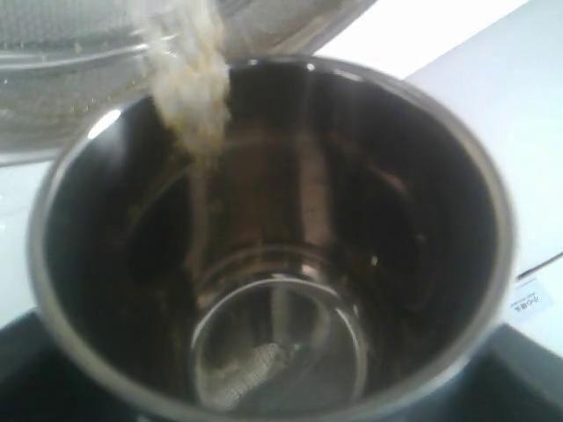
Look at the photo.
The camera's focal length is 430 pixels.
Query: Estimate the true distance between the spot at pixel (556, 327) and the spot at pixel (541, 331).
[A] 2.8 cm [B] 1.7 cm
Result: A
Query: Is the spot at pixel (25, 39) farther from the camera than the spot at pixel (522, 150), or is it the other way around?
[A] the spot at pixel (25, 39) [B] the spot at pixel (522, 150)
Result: B
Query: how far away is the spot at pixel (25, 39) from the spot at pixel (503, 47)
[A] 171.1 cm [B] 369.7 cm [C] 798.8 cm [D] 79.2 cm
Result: D
